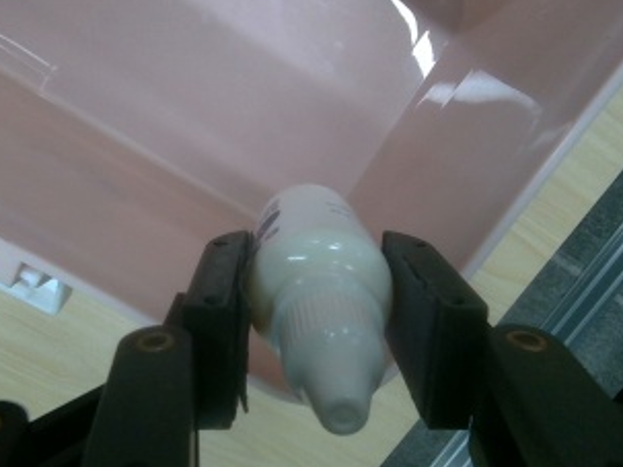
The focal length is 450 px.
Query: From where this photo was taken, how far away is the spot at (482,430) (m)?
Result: 0.072 meters
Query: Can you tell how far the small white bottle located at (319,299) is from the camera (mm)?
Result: 76 millimeters
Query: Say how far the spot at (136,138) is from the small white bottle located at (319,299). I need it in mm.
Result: 173 millimeters
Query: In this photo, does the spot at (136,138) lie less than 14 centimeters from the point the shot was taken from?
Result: no
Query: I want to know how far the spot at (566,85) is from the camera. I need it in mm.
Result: 109 millimeters
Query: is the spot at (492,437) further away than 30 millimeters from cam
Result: yes
